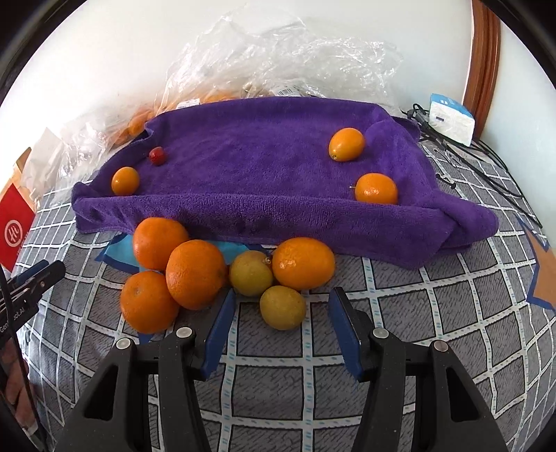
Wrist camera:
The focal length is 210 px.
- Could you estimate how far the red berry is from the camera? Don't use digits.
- twenty-one centimetres
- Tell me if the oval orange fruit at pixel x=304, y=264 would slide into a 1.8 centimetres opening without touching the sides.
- no
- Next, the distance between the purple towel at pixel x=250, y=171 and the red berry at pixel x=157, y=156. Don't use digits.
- twelve centimetres
